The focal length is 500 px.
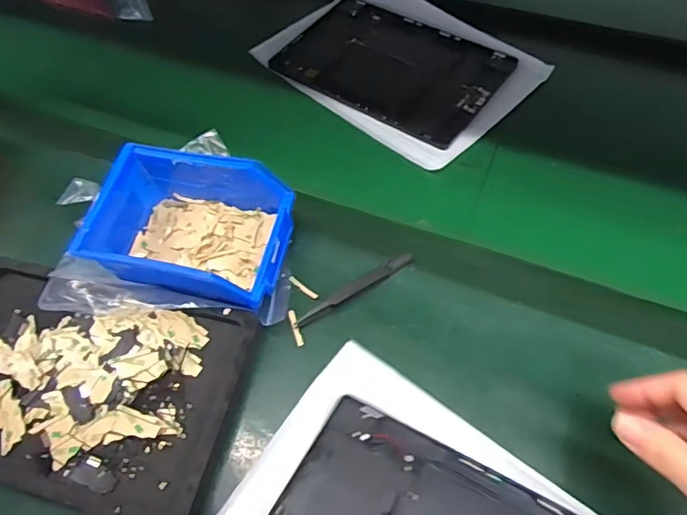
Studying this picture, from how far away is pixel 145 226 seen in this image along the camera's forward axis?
0.467 meters

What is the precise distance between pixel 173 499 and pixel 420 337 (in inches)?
8.15

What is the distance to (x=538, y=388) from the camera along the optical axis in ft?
1.181

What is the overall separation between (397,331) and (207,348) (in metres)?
0.151

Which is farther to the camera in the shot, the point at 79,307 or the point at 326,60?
the point at 326,60

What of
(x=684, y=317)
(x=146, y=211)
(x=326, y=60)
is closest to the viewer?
(x=684, y=317)

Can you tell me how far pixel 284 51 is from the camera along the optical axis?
24.11 inches

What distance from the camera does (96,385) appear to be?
0.381 metres

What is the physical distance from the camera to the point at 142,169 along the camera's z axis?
0.445 metres

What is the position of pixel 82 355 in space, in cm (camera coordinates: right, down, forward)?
(-20.7, 7.8, 39.8)

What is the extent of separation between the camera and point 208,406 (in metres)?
0.361

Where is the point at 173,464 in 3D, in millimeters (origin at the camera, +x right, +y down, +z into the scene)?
(-118, 144, 349)

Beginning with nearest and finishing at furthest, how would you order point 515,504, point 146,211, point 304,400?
1. point 515,504
2. point 304,400
3. point 146,211

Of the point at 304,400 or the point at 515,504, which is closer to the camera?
the point at 515,504

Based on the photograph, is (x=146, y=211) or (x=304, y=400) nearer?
(x=304, y=400)

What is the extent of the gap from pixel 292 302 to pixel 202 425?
0.382 ft

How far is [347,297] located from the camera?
0.406 metres

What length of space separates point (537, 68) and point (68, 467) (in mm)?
582

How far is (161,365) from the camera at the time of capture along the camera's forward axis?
38.4 cm

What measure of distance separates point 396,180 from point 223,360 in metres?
0.228

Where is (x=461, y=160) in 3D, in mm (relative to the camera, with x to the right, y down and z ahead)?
(117, -96, 495)

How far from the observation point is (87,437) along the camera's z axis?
1.193 feet
